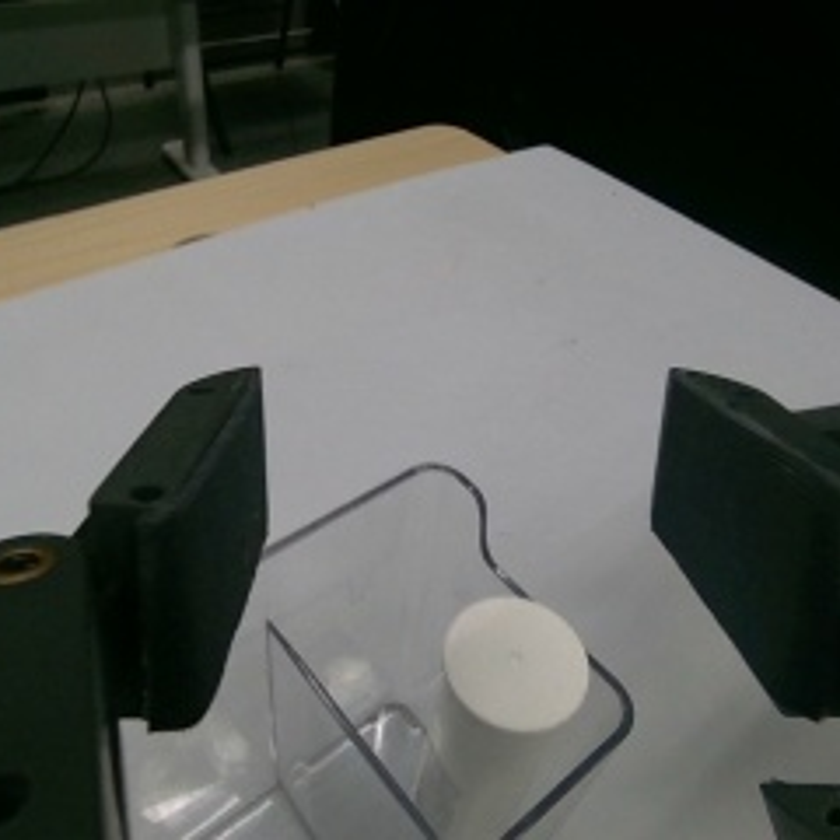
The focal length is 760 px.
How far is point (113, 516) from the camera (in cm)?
7.5
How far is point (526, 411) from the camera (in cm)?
32.3
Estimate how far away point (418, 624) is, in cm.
19.4
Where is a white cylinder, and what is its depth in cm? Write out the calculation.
Pixel: (512, 649)
Opposite edges: (443, 715), (562, 724)
Size in the image = √((562 - 443)² + (724 - 715)²) = 119 px
Actual size ≈ 2.1 cm
Distance = focal length · actual size / size in the image = 760 · 2.1 / 119 = 13.4 cm
